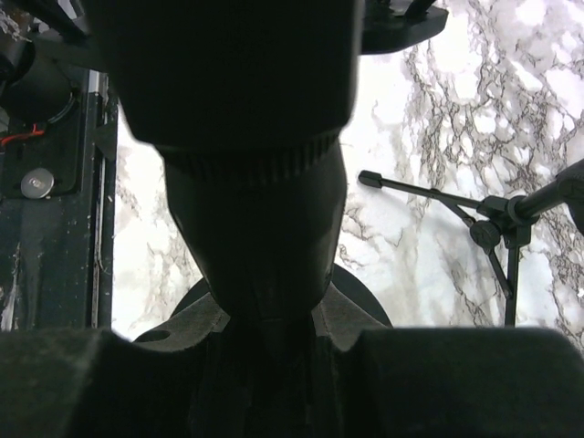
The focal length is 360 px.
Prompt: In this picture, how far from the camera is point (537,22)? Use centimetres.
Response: 37.9 centimeters

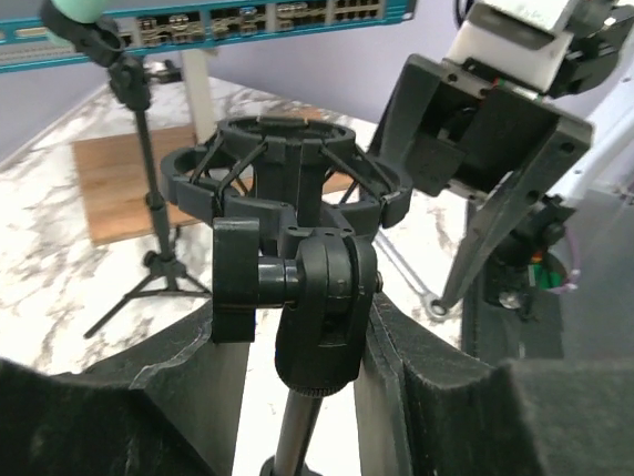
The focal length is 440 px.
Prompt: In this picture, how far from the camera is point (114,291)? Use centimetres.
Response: 54.3 centimeters

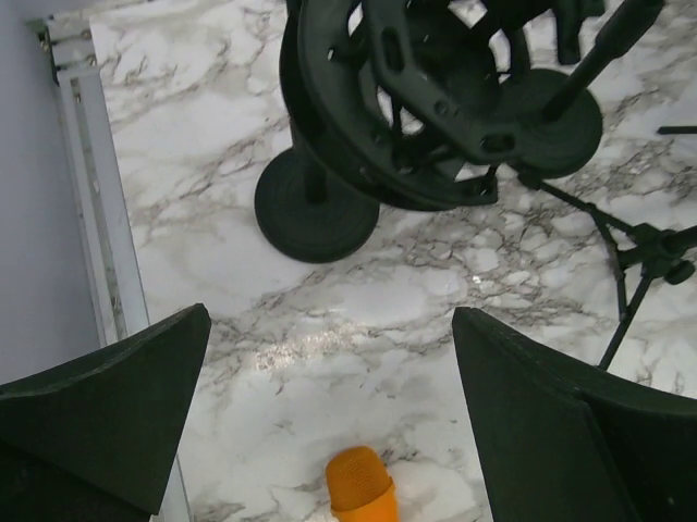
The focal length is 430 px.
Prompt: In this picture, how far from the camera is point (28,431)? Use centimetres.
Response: 6.6 centimeters

